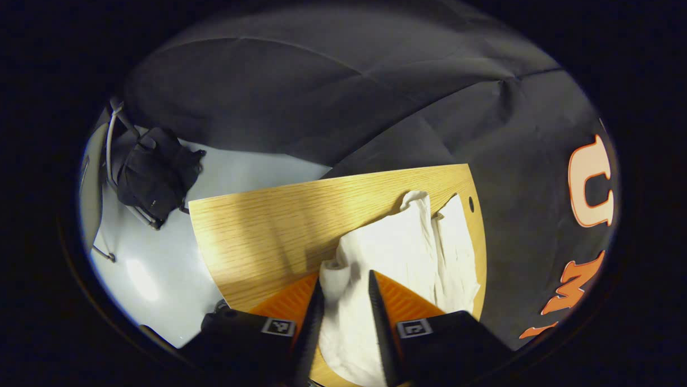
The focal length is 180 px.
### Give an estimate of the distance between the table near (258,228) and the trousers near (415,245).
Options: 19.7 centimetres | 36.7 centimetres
19.7 centimetres

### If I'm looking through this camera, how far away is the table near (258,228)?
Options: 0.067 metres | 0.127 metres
0.127 metres

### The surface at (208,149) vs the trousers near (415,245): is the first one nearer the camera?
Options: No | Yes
No

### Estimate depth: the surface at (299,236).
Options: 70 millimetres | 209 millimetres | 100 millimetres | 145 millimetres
145 millimetres

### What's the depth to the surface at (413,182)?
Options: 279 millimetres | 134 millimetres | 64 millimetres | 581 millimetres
279 millimetres

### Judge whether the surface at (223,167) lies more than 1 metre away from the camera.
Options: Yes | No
No

